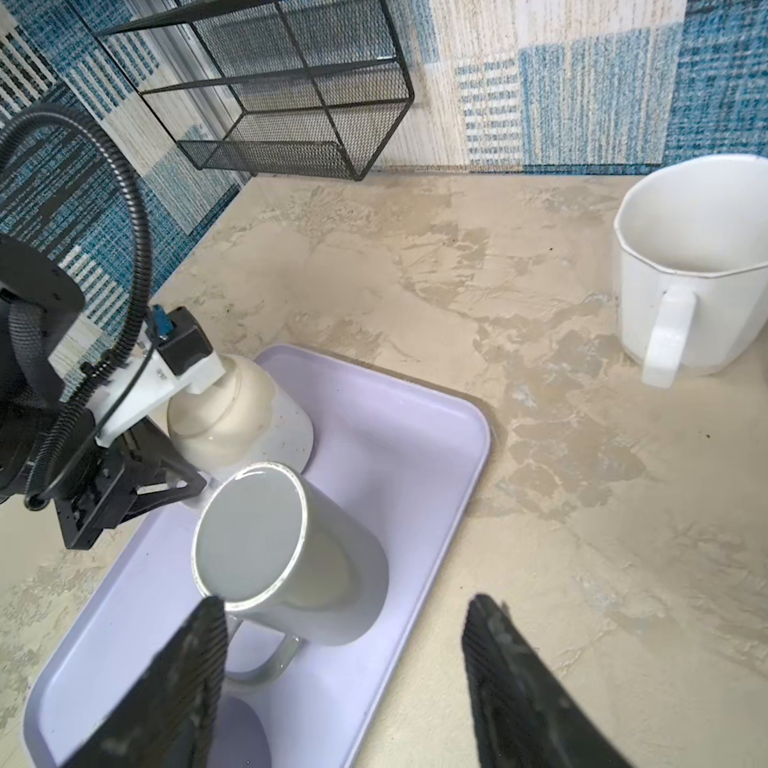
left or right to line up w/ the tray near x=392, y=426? Right
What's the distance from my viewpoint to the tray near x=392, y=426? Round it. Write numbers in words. Thirty-seven centimetres
